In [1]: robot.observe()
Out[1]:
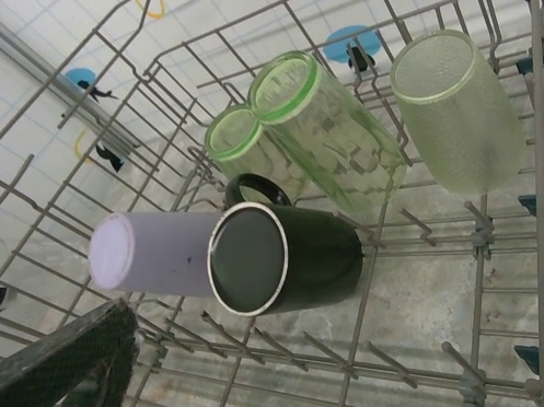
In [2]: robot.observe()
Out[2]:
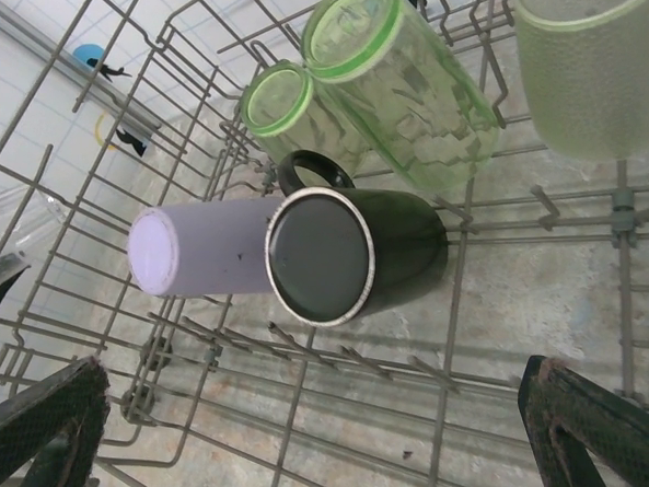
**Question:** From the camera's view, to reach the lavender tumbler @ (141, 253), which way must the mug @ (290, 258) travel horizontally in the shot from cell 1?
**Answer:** left

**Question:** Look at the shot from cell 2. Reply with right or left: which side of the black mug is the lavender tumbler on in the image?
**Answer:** left

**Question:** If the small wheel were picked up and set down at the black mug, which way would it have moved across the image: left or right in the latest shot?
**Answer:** right

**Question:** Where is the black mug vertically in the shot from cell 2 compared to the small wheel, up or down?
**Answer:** up

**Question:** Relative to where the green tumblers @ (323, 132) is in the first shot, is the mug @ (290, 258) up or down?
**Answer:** down

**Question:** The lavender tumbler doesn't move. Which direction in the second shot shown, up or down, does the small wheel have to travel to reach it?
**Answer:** up

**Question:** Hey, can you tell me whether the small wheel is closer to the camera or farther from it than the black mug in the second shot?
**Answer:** farther

